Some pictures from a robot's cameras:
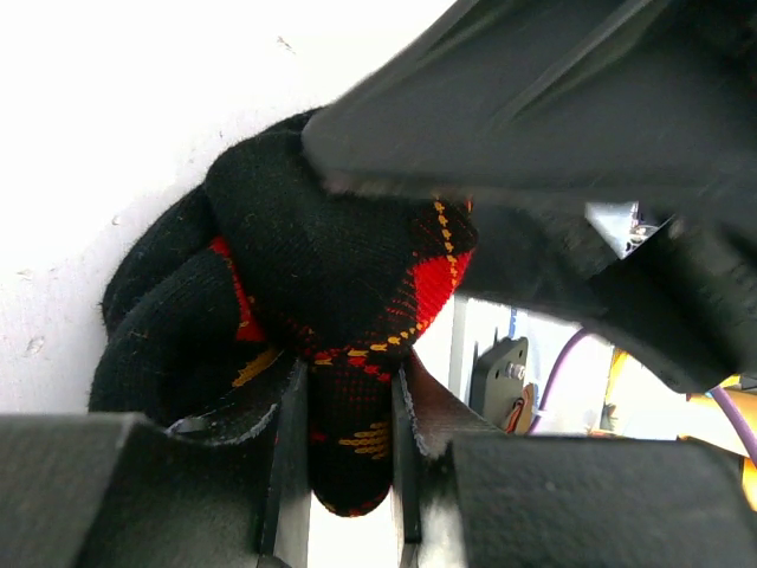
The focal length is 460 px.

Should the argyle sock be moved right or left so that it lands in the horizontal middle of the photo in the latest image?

Right

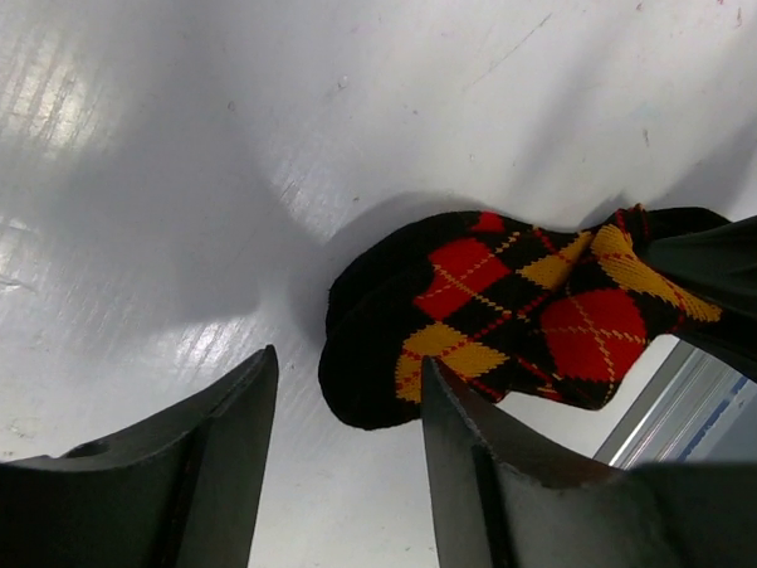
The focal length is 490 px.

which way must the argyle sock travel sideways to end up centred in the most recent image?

Left

